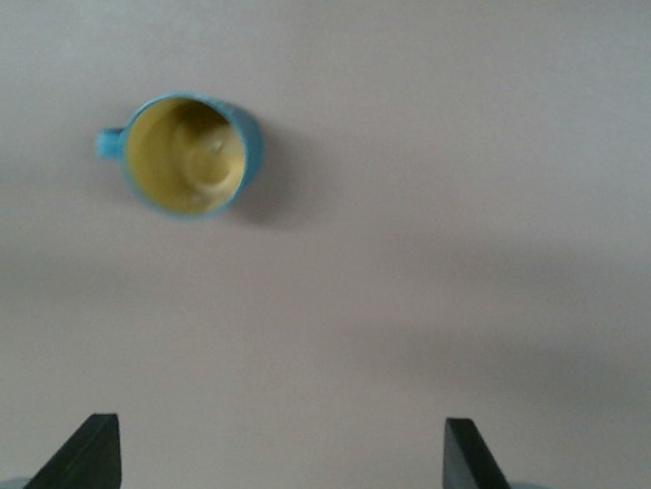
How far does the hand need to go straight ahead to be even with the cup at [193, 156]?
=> around 30.2 cm
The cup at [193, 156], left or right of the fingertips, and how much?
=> left 9.3 cm
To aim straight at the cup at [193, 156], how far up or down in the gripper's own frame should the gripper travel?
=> up 8.4 cm
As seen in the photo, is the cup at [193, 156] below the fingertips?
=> no
